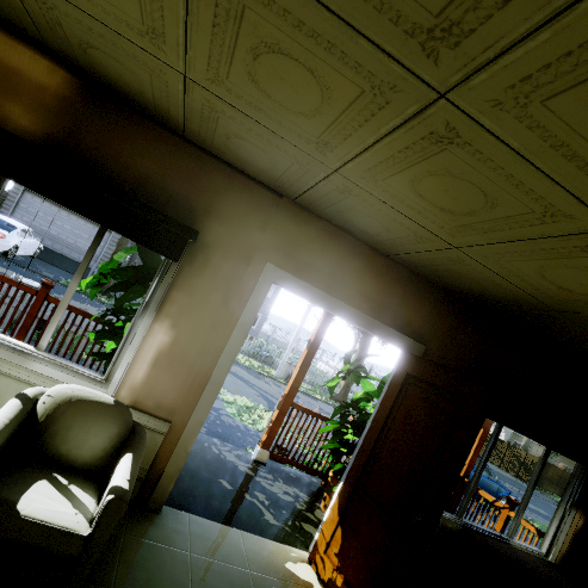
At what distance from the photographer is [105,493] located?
202 centimetres

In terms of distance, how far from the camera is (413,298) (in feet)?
12.0

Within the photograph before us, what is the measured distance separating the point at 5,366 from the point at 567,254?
366 cm

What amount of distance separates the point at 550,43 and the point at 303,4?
769 mm

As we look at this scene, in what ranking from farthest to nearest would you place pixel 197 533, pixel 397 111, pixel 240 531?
pixel 240 531 > pixel 197 533 > pixel 397 111

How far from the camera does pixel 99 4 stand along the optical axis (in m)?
1.85

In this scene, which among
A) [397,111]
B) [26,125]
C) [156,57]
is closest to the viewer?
[397,111]

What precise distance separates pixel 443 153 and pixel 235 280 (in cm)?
188

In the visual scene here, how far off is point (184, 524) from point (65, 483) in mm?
1355

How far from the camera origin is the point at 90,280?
162 inches

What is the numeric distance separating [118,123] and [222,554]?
134 inches

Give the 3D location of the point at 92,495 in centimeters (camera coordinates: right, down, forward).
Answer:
(-113, 113, 206)

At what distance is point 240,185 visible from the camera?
3139mm

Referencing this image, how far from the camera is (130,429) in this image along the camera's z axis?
8.04 ft

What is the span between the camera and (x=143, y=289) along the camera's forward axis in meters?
3.48

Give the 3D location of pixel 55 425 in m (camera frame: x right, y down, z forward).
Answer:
(-1.42, 0.78, 2.19)

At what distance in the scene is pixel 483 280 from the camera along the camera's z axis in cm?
303

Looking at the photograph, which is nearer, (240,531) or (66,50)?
(66,50)

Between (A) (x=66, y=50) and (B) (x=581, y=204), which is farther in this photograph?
(A) (x=66, y=50)

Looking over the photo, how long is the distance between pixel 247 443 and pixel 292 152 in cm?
622

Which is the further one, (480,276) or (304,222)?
(304,222)

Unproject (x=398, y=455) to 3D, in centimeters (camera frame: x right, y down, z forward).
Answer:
(87, 135, 319)

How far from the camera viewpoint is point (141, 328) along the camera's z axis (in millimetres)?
2939
